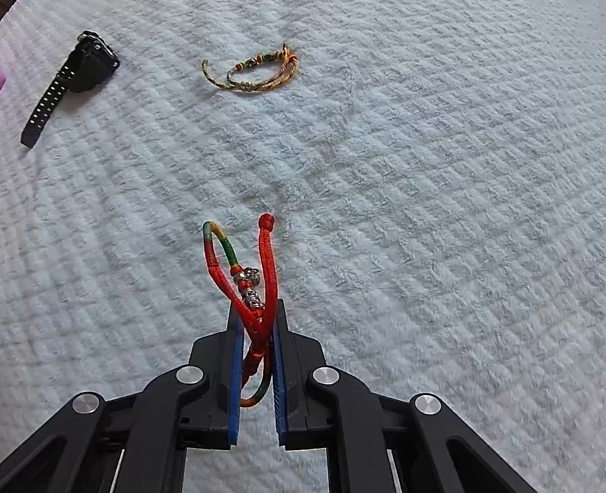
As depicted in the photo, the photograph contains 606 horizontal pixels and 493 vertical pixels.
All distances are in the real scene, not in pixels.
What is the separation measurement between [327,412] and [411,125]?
19.8 centimetres

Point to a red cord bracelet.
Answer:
(239, 266)

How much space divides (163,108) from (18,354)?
0.243 m

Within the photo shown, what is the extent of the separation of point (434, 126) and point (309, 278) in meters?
0.137

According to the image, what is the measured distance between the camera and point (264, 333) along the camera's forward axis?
0.368ft

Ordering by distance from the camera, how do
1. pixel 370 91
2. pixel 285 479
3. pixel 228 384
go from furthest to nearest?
pixel 370 91
pixel 285 479
pixel 228 384

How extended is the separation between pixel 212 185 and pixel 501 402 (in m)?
0.235

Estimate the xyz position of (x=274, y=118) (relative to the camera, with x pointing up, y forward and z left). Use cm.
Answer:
(8.8, 21.3, 1.8)

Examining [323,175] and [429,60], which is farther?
[429,60]

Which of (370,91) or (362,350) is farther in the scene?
(370,91)

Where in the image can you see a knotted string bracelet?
[253, 293]

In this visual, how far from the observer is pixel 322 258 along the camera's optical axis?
190 mm

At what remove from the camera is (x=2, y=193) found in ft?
0.744

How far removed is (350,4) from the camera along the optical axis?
24.4 centimetres

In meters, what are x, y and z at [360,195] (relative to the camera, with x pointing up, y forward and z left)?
(0.031, 0.199, -0.036)

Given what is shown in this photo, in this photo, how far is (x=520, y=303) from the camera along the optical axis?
17.6 centimetres

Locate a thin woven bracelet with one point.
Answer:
(253, 71)

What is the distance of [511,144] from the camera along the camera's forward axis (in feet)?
0.663

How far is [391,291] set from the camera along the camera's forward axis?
0.604ft

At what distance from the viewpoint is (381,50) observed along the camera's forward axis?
0.747 ft
